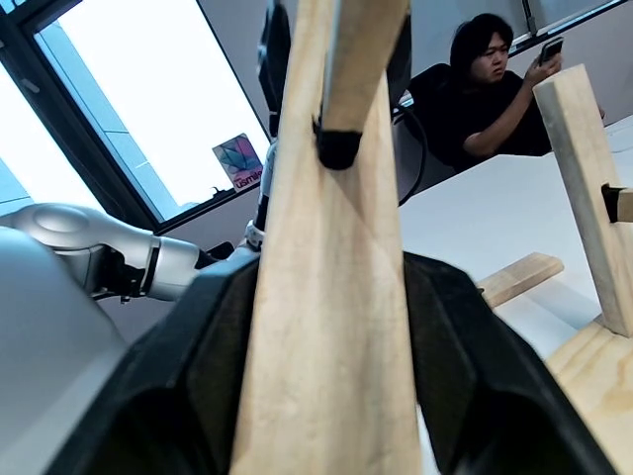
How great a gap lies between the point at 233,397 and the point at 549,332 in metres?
0.347

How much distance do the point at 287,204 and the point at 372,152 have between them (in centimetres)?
3.1

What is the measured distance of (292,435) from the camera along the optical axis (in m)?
0.066

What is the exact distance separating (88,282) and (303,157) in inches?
13.06

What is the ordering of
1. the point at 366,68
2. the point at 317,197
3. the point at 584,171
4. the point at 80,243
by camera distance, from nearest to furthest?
the point at 366,68
the point at 317,197
the point at 584,171
the point at 80,243

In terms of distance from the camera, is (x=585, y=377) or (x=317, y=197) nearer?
(x=317, y=197)

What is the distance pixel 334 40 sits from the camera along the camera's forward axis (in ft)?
0.193

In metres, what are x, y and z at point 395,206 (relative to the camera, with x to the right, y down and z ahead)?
(0.022, -0.013, 0.088)

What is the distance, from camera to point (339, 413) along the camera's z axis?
6.8 cm

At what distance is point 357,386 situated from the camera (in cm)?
7.0

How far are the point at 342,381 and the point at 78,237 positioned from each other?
0.351 metres

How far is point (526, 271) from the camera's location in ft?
1.252

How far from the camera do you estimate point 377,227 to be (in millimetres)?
85

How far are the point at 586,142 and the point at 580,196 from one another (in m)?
0.038

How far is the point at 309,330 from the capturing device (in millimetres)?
74

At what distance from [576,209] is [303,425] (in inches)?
10.34

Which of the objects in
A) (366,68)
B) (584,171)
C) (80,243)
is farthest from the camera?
(80,243)

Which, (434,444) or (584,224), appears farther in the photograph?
(584,224)

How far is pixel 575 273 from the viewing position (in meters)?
0.357

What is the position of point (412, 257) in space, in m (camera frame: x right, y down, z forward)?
(0.025, 0.002, 0.082)

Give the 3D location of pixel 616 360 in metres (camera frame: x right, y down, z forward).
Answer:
(0.229, 0.084, 0.229)

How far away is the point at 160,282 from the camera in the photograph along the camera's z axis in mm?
353

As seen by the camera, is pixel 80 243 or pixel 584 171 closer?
pixel 584 171
